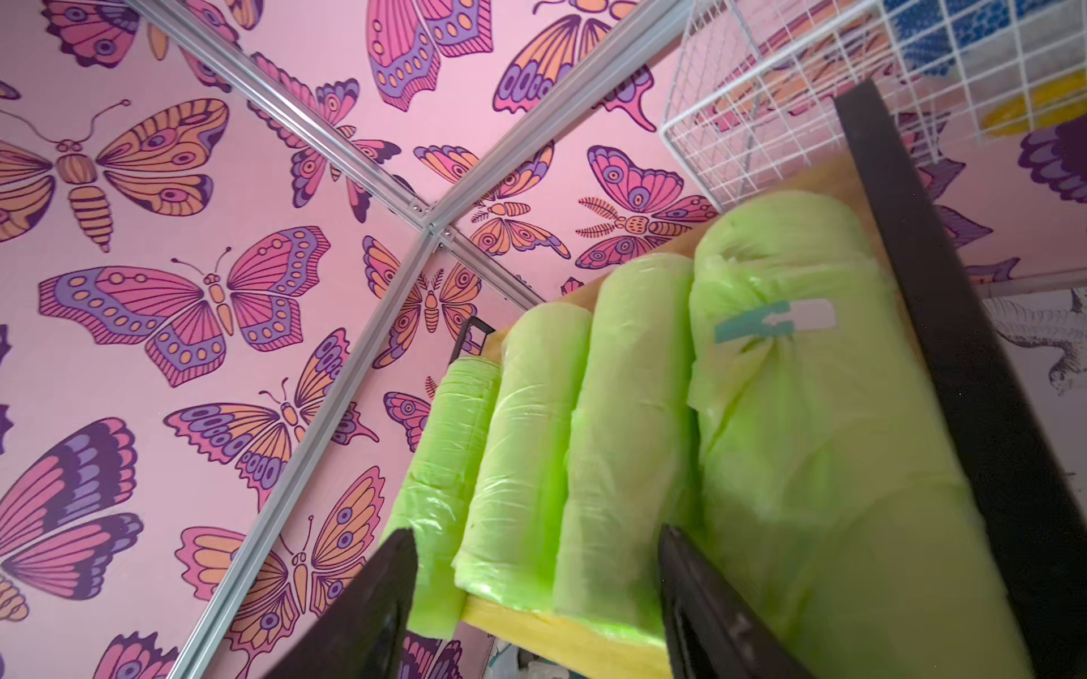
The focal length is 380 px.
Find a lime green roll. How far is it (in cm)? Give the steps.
Position in the image: (632, 428)
Opposite edges: (613, 632), (653, 254)
Apparent span = √((653 - 613)² + (632 - 254)²) = 380 px
Actual span ≈ 11.4 cm
Distance = focal length · actual span / apparent span = 380 · 11.4 / 380 = 11.4 cm
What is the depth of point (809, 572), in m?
0.07
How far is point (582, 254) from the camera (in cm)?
62.0
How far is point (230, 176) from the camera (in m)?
0.53
